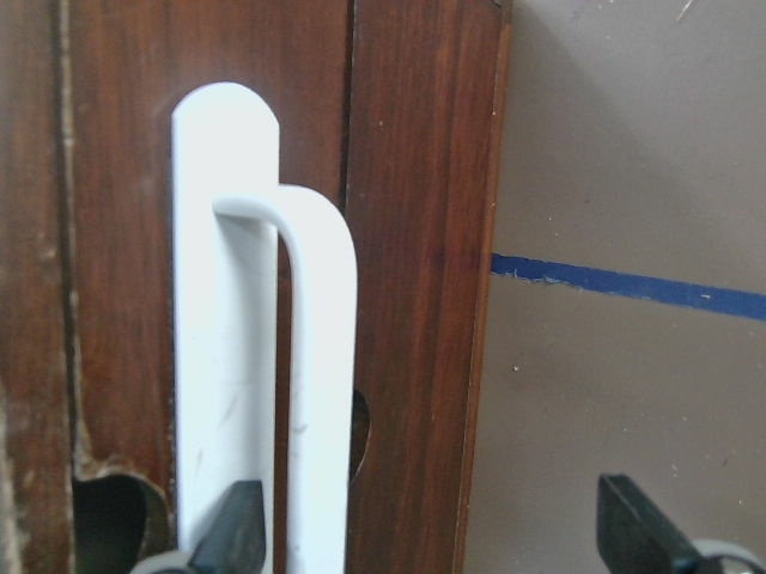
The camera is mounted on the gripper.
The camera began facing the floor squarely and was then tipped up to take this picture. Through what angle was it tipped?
36°.

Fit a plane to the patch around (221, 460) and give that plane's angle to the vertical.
7°.

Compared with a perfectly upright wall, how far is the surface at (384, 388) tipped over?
1°.

